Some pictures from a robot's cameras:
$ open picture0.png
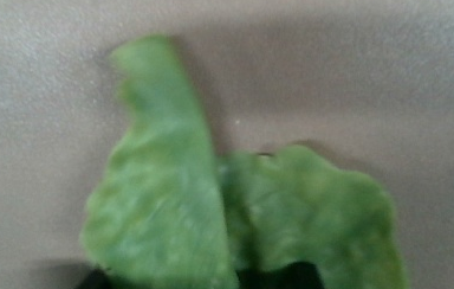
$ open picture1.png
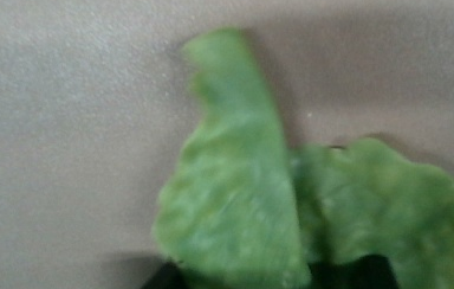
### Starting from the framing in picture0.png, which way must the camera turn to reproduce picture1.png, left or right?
left

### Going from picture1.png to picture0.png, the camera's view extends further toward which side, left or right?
right

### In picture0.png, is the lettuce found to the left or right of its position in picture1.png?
left

